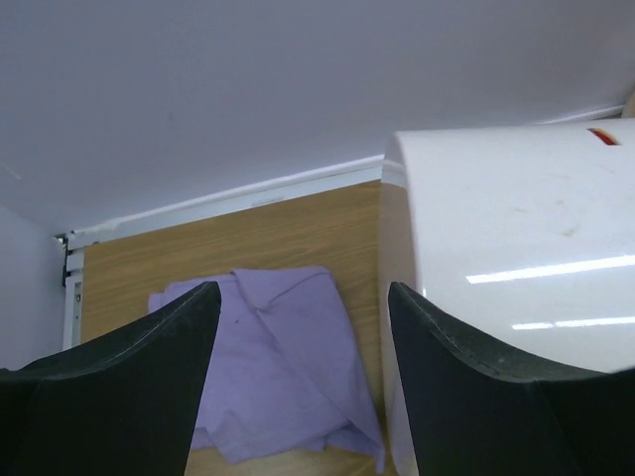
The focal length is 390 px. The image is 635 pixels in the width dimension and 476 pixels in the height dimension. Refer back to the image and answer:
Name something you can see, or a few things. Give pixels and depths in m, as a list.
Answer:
- purple cloth (278, 367): 0.363 m

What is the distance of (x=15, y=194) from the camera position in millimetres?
422

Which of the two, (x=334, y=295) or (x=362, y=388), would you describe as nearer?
(x=362, y=388)

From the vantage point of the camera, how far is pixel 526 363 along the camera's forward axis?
0.241 feet

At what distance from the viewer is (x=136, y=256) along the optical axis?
46.2 centimetres

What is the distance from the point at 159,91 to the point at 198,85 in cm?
3.7

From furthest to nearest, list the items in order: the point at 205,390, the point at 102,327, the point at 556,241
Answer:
the point at 102,327 > the point at 205,390 > the point at 556,241

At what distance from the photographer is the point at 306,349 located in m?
0.367

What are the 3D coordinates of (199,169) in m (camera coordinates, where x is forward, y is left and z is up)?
(0.458, 0.142, 0.087)

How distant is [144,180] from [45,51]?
0.172 m

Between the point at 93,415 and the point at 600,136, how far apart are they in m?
0.252

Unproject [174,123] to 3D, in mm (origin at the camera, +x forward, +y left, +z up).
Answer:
(393, 149, 122)

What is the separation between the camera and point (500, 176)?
0.637 feet

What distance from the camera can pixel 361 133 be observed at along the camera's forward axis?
1.549ft

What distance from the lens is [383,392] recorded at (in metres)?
0.376

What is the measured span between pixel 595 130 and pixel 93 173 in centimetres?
45.5

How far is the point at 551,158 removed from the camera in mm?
198

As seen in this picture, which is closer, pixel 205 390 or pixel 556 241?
pixel 556 241
